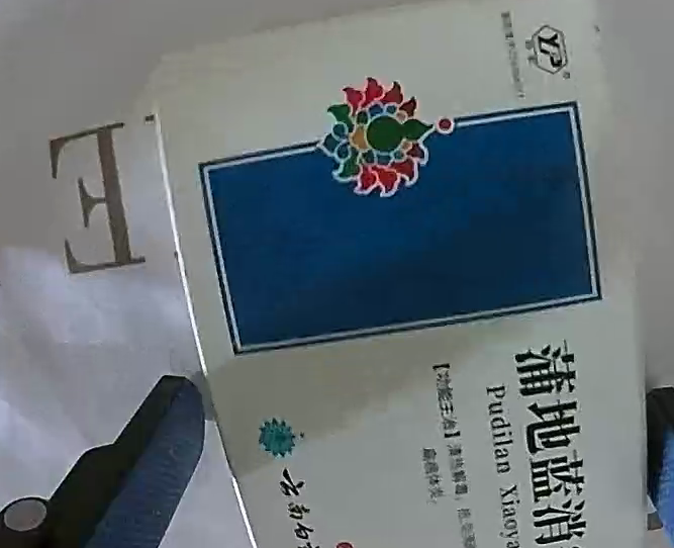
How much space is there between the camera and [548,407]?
0.259 ft

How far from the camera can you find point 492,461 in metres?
0.081

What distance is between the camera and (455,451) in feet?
0.268

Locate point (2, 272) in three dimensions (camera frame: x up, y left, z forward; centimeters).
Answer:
(-0.1, 6.2, 10.4)

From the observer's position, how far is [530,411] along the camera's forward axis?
0.079 meters

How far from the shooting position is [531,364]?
78 millimetres

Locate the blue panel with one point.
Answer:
[410, 322]

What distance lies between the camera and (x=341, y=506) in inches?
3.36

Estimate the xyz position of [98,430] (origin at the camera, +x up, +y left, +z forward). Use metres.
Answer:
(-0.029, 0.044, 0.106)

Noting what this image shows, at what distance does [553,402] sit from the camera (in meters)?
0.079

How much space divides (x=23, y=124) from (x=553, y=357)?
0.306ft

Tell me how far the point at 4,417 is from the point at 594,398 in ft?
0.347

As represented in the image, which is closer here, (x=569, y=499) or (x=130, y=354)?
(x=569, y=499)

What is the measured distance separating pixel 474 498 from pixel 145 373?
0.057 metres

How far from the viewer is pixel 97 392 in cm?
10.5

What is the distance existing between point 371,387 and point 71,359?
0.057 m
